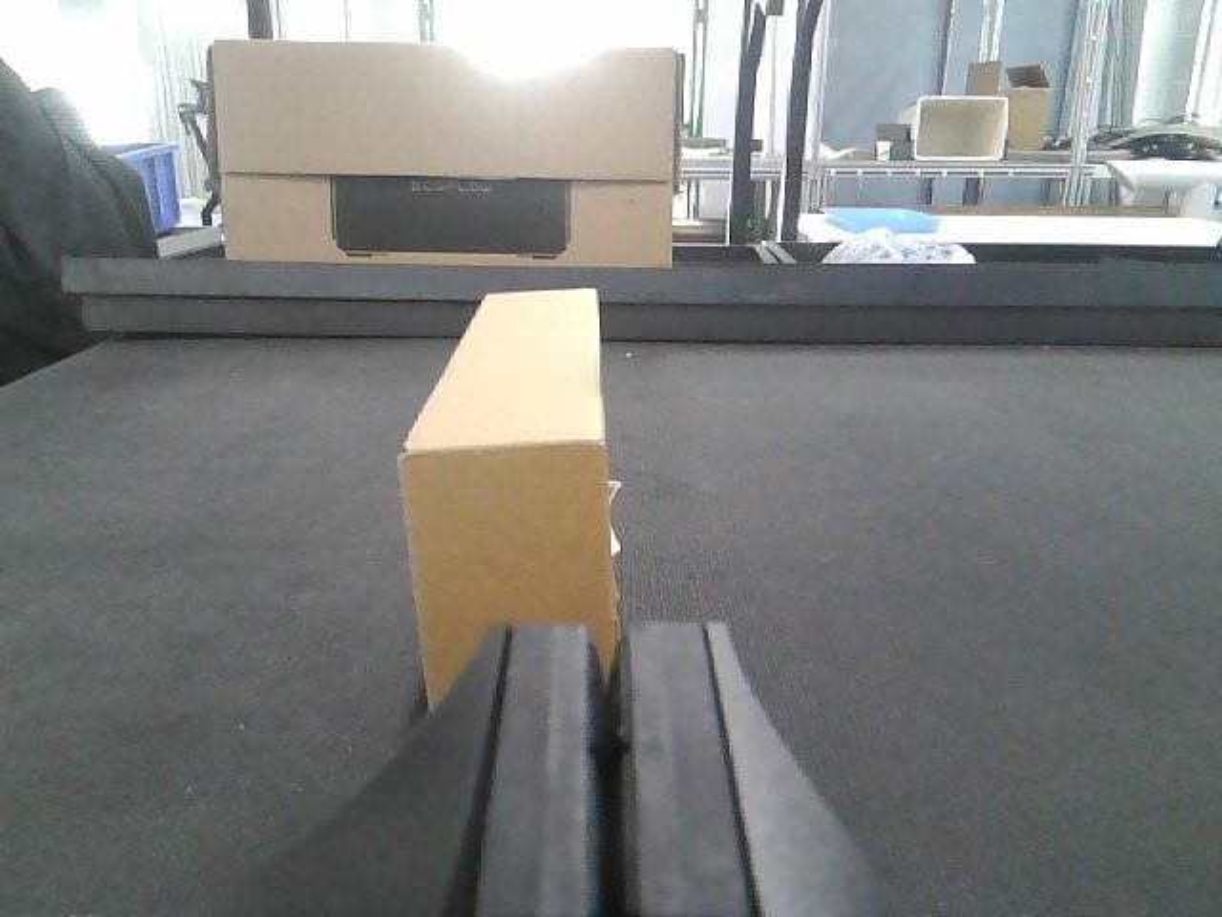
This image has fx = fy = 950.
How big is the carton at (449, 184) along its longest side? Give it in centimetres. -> about 46.2 centimetres
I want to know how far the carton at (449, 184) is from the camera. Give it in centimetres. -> about 97.5 centimetres
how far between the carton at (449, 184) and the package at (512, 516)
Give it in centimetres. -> about 74.9 centimetres
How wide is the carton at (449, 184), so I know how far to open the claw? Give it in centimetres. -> about 21.2 centimetres
